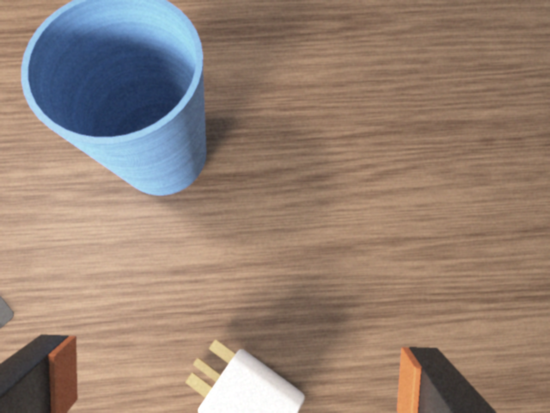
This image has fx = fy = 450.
Operator: depth from camera for the charger at (243,385)
Robot: 231 mm
Operator: I need to know which of the spot at pixel (195,123) and the spot at pixel (100,166) is farther from the camera.
Robot: the spot at pixel (100,166)
Operator: How far back from the lens is the cup at (123,88)?
Robot: 275 mm
Operator: what is distance of the spot at pixel (479,372) to the camera
Robot: 267 mm
Operator: Distance from camera to the spot at pixel (33,163): does it exceed 160 mm? True or false?
Robot: true
